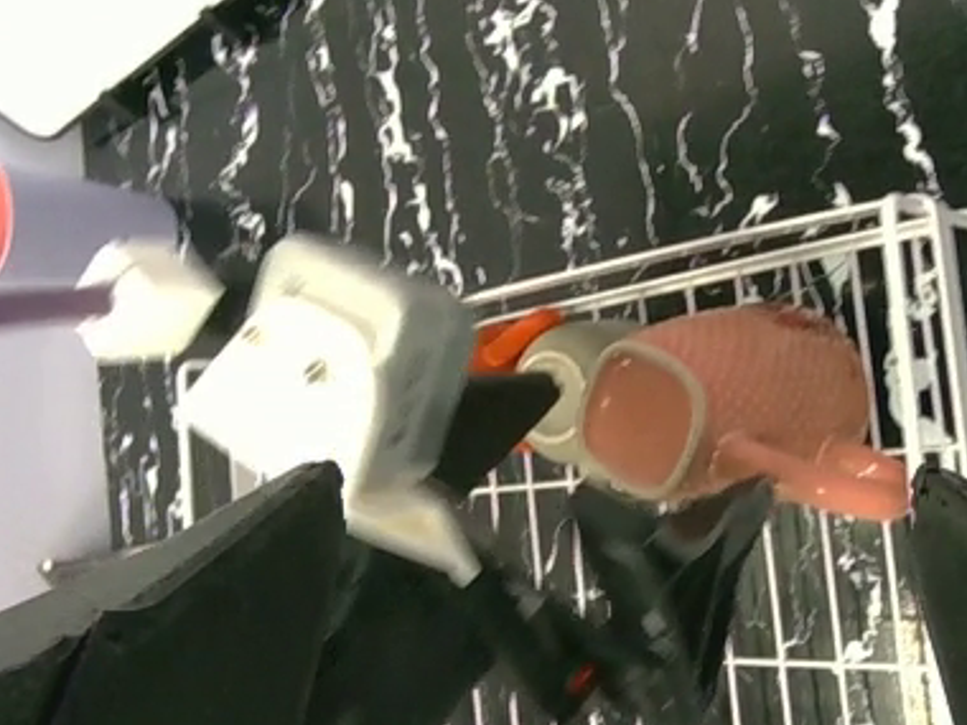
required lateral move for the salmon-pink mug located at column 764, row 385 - right
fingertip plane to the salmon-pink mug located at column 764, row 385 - 13.2cm
